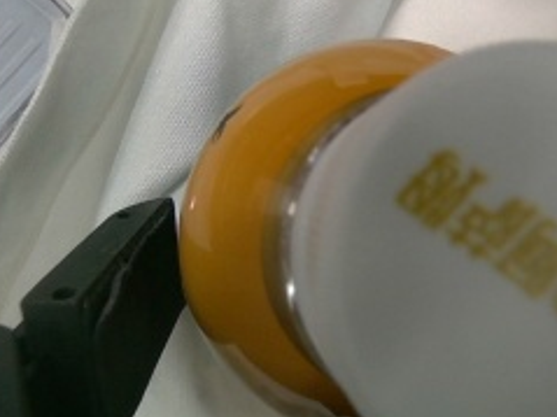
(1) Checking: how far is point column 308, row 1 from my camera right now?
Solution: The depth is 13.5 cm.
(2) What's the distance to point column 52, row 168 from the camera position?
Solution: It's 12.1 cm away.
(3) please estimate depth for point column 82, row 406
Solution: 7.1 cm or so.
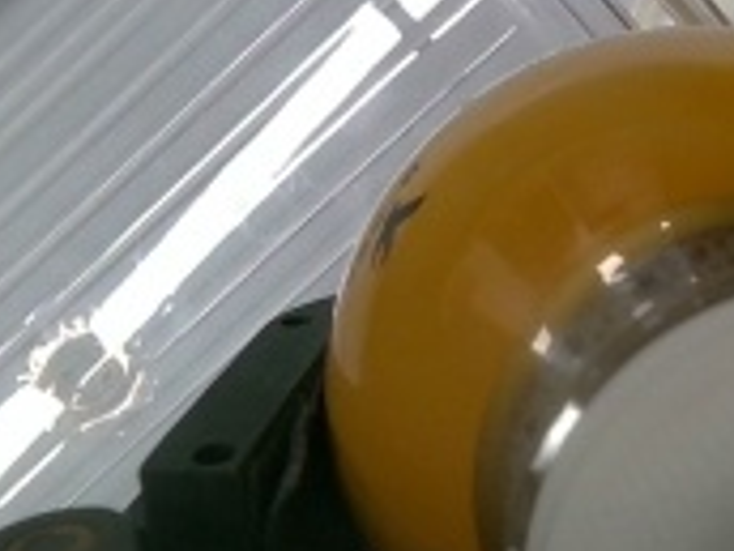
(4) Checking: how far is point column 450, row 292 from my camera right now?
Solution: The depth is 8.5 cm.
(5) What's the distance to point column 14, row 322 from the camera position?
Solution: It's 21.7 cm away.
(6) please estimate depth for point column 471, row 266
Solution: 8.4 cm or so.
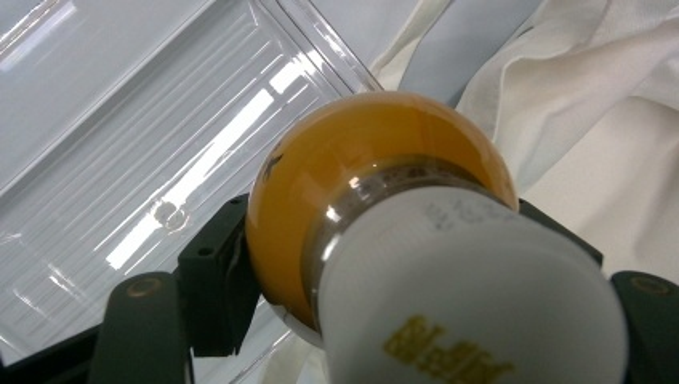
(7) Checking: how far is point column 604, row 140 from my camera right now?
Solution: The depth is 23.6 cm.
(8) What's the distance to point column 143, row 210 from the camera position?
Solution: It's 21.4 cm away.
(9) please estimate depth for point column 53, row 96
Solution: 19.8 cm or so.
